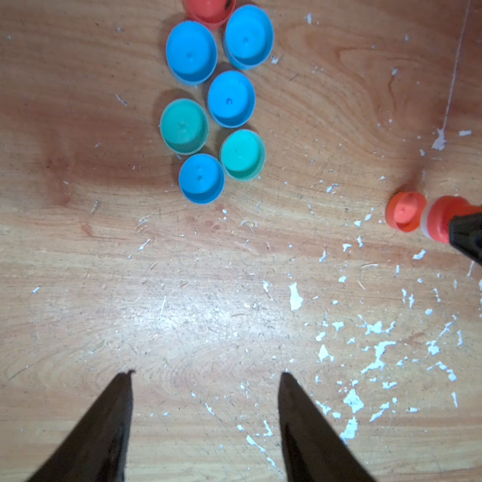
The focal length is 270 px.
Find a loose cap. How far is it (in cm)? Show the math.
Pixel: (212, 104)
Edges: (207, 99), (255, 99)
Apparent span = 255 − 207 = 48 px
Actual span ≈ 2.7 cm
Distance = focal length × actual span ÷ apparent span = 270 × 2.7 ÷ 48 = 15.2 cm
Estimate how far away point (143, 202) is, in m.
0.157
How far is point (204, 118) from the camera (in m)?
0.148
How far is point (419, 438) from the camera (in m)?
0.251
